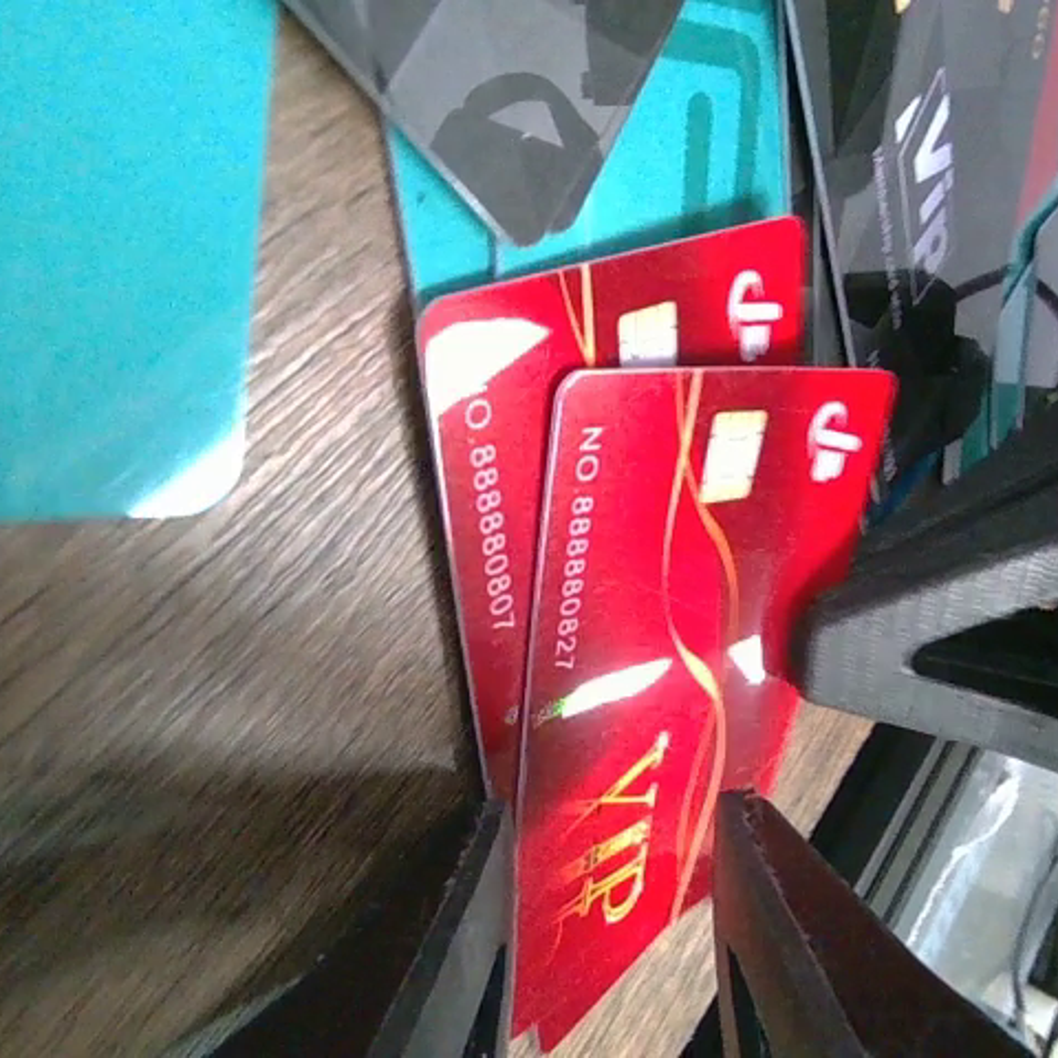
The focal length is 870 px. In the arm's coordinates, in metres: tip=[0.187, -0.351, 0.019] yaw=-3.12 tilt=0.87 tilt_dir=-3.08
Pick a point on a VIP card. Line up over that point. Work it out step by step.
VIP card: pixel (657, 662)
Spot straight below the gripper: (548, 811)
Offset right in the image ~ 0.018 m
Offset up in the image ~ 0.014 m
Image right, in the arm's axes = (cos(yaw), sin(yaw)) = (cos(-3.12), sin(-3.12)) = (-1.000, -0.022)
Image up, in the arm's axes = (-sin(yaw), cos(yaw)) = (0.022, -1.000)
Move = offset right * image right + offset up * image up = 0.018 * (-1.000, -0.022) + 0.014 * (0.022, -1.000) = (-0.018, -0.014) m
New position = tip + move = (0.187, -0.351) + (-0.018, -0.014) = (0.169, -0.365) m
Distance to move = sqrt((-0.018)**2 + (-0.014)**2) = 0.023 m
Lined up before the move (within 0.02 m)? 0.023 >= 0.02, so no
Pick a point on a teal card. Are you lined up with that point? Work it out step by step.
Teal card: pixel (73, 243)
Spot straight below the gripper: (548, 811)
Offset right in the image ~ -0.036 m
Offset up in the image ~ 0.066 m
Image right, in the arm's axes = (cos(yaw), sin(yaw)) = (cos(-3.12), sin(-3.12)) = (-1.000, -0.022)
Image up, in the arm's axes = (-sin(yaw), cos(yaw)) = (0.022, -1.000)
Move = offset right * image right + offset up * image up = -0.036 * (-1.000, -0.022) + 0.066 * (0.022, -1.000) = (0.037, -0.065) m
New position = tip + move = (0.187, -0.351) + (0.037, -0.065) = (0.224, -0.416) m
Distance to move = sqrt(0.037**2 + (-0.065)**2) = 0.075 m
Lined up (within 0.02 m)? 0.075 >= 0.02, so no
